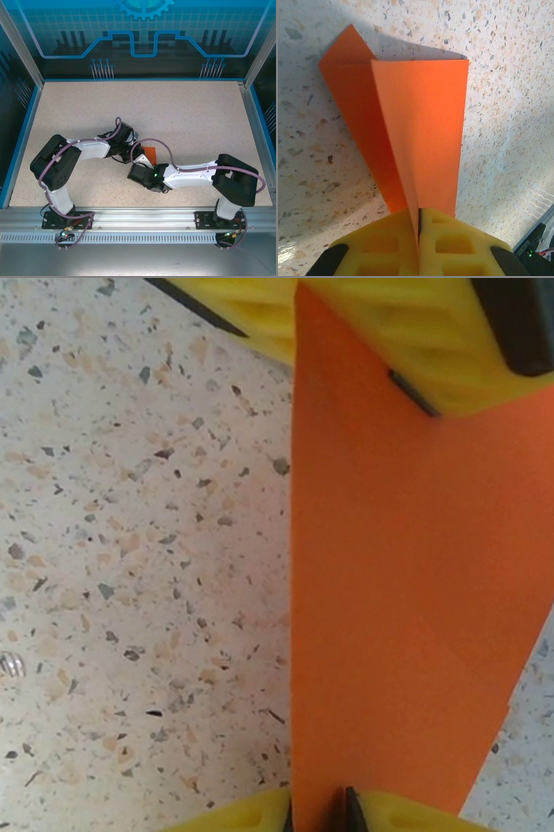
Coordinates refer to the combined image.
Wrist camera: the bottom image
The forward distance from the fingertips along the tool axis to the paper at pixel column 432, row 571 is 1.5 inches.
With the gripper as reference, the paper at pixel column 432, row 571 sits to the right.
